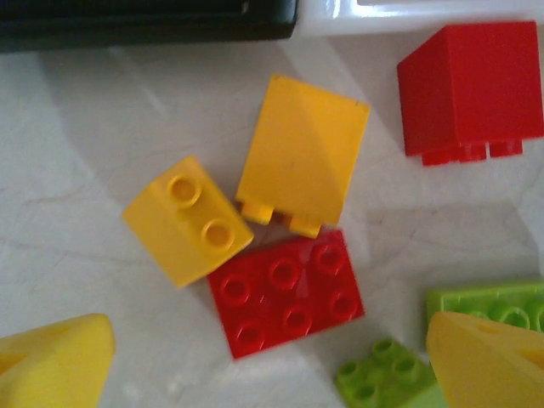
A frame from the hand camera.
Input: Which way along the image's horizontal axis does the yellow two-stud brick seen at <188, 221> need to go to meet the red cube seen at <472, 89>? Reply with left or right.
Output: right
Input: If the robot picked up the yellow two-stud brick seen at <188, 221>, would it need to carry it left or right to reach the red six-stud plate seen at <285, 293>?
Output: right
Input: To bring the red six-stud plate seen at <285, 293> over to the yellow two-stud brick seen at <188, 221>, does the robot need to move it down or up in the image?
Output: up
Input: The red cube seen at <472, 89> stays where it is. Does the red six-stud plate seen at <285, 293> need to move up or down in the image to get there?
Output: up
